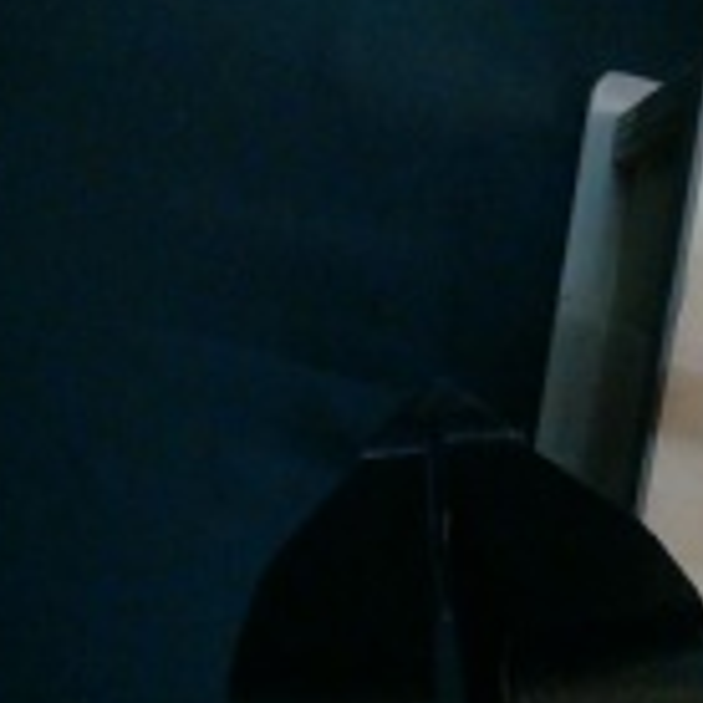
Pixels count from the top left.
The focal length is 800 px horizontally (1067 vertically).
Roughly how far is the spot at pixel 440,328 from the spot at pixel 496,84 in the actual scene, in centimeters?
5.6 cm
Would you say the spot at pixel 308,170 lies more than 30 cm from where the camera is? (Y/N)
N
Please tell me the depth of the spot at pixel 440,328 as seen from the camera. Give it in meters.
0.233 m
